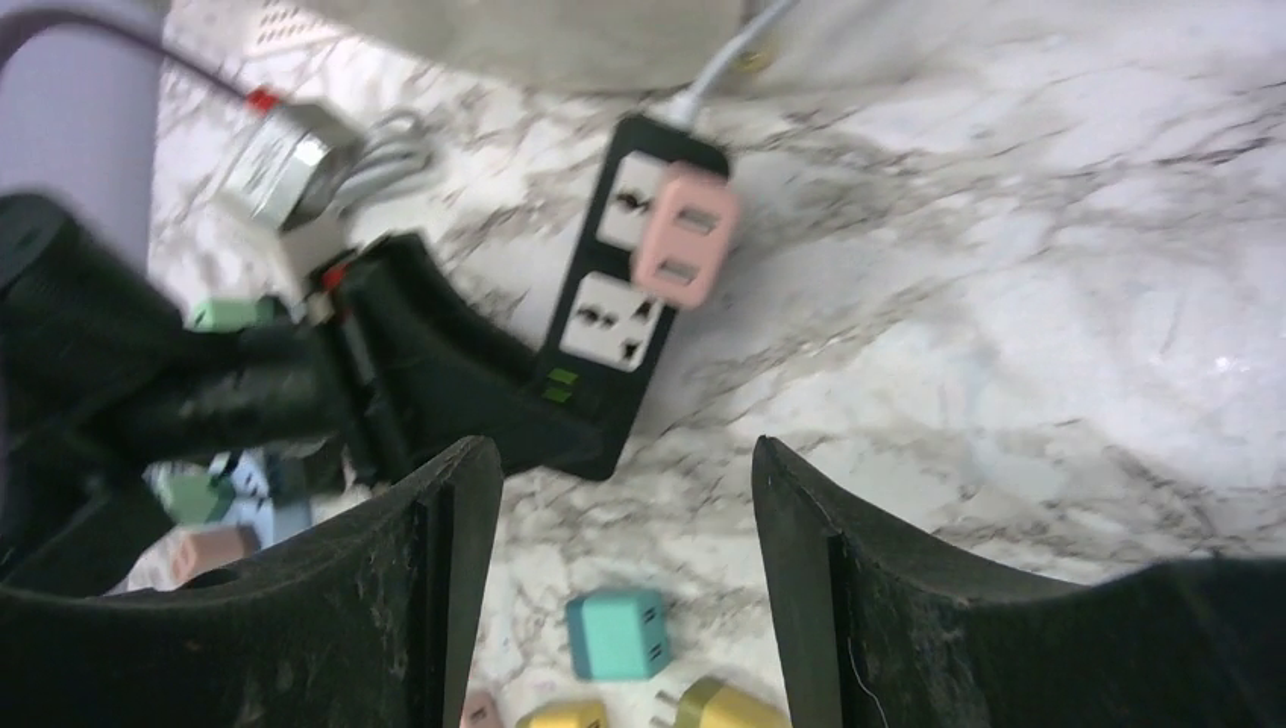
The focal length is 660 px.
In this picture, how far from the camera is the black power strip?
(1) 0.081 m
(2) 0.121 m
(3) 0.180 m
(4) 0.269 m
Answer: (4) 0.269 m
How much distance lies between the black power strip at <608, 326> and the pink plug at <681, 254>, point to point?
(1) 0.045 m
(2) 0.145 m
(3) 0.099 m
(4) 0.067 m
Answer: (4) 0.067 m
Looking at the pink plug at <681, 254>, how wide is it?
(1) 0.026 m
(2) 0.046 m
(3) 0.082 m
Answer: (1) 0.026 m
how long is the pink plug at <681, 254>
(1) 0.083 m
(2) 0.042 m
(3) 0.059 m
Answer: (2) 0.042 m
